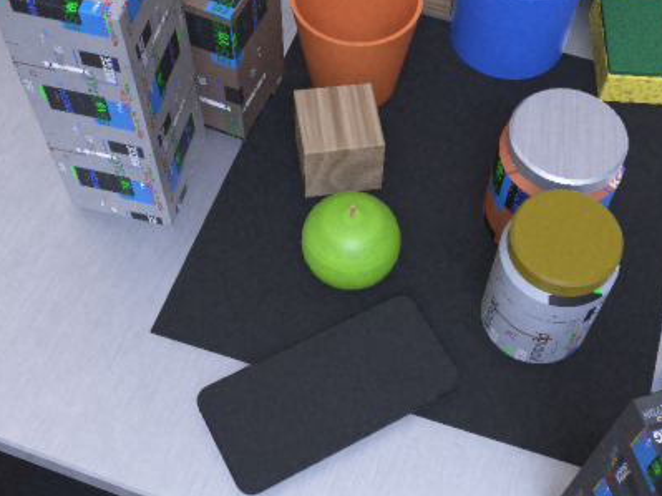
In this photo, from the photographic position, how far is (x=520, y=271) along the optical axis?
0.514 metres

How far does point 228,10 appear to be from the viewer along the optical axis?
1.865 feet

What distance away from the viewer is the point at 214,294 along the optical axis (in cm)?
61.0

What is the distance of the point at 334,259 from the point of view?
571mm

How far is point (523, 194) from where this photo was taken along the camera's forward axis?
562mm

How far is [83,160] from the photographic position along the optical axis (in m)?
0.592

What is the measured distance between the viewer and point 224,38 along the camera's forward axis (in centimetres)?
58.4

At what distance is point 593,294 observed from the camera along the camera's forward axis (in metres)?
0.515
